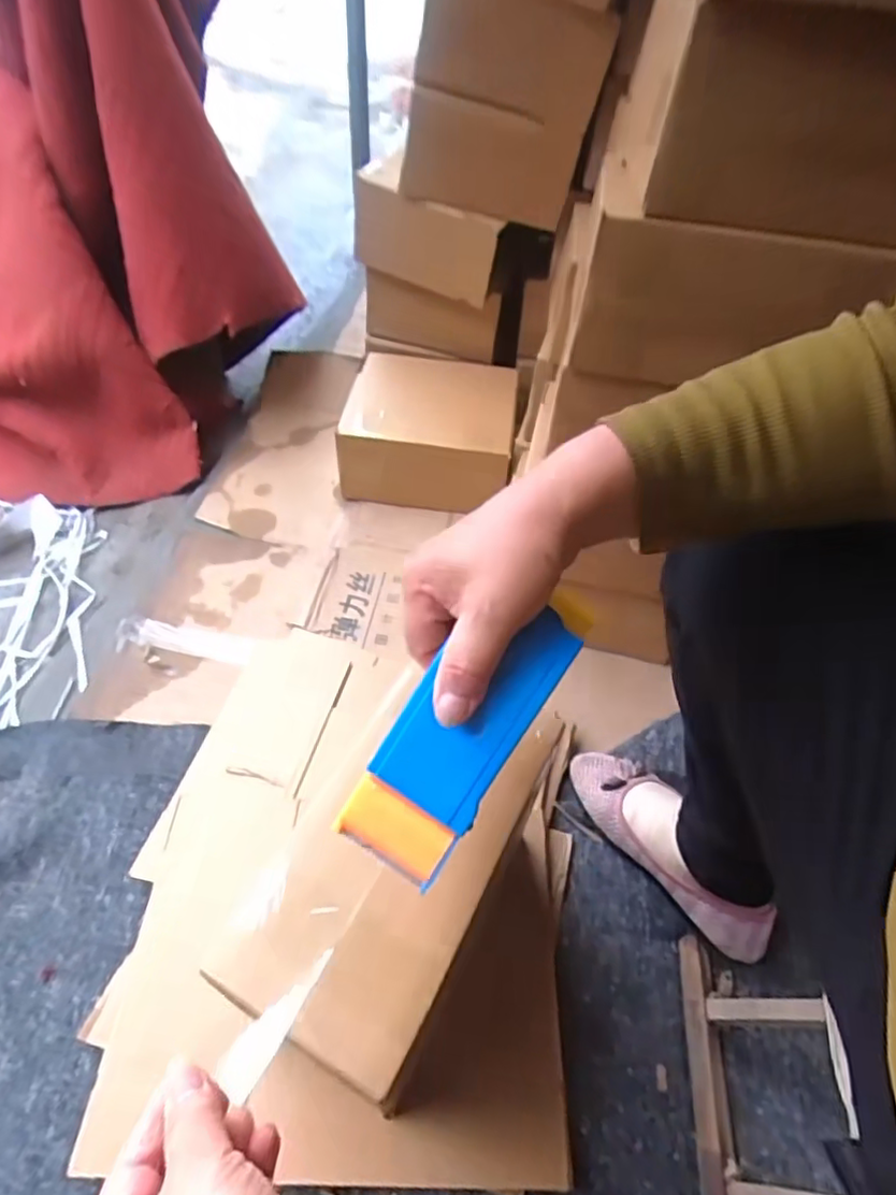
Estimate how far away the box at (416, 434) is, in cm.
107.5
